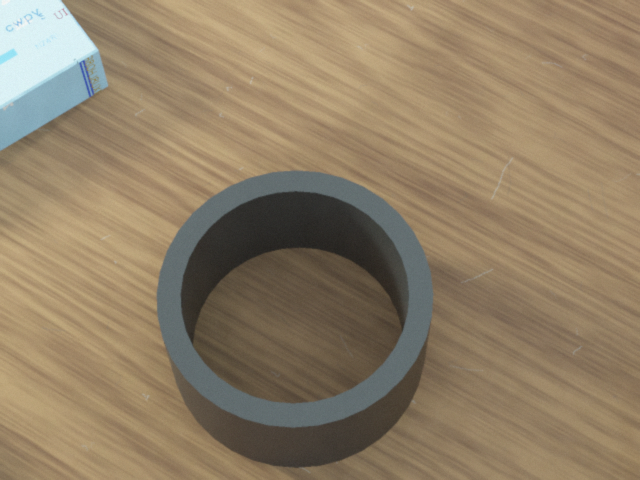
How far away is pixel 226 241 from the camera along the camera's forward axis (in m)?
0.530

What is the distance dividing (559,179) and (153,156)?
15.5 cm

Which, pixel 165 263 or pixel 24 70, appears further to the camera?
pixel 24 70

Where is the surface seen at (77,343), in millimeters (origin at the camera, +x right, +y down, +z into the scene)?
(-88, 37, 543)

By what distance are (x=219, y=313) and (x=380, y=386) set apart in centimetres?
8.7

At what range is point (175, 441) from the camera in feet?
1.732

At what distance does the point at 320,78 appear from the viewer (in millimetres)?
587

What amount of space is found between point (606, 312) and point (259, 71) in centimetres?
16.4

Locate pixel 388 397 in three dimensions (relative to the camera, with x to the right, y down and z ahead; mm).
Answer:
(22, 51, 490)

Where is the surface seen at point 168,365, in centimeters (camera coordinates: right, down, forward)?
(-5.4, 4.5, 53.9)

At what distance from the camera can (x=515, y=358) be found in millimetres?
539

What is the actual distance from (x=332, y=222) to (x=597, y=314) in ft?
0.338

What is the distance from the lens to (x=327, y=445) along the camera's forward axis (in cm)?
50.3

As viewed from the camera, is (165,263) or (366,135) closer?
(165,263)

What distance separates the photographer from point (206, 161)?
0.573m

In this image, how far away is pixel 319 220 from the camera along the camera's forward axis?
0.534m

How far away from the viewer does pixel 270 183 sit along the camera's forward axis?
1.690 feet

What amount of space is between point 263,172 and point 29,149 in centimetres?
9.1

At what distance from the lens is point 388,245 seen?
1.683ft

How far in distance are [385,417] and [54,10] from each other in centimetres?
20.1

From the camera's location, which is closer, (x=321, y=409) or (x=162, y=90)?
(x=321, y=409)
